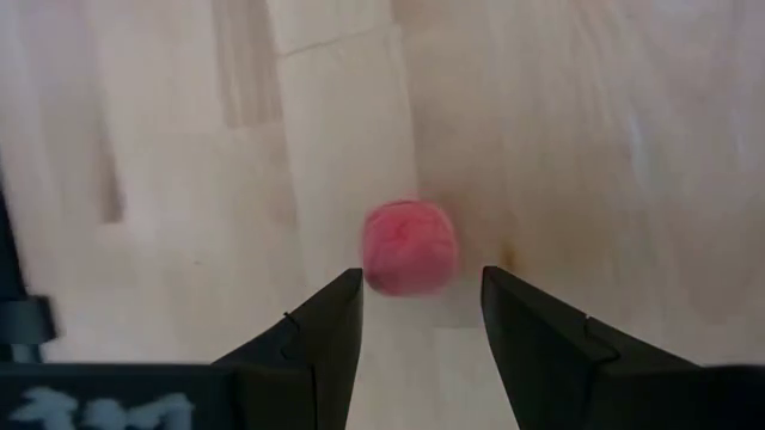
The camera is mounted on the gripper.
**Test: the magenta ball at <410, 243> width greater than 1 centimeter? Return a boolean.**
True

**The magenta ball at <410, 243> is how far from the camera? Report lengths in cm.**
Looks like 10.9 centimeters.

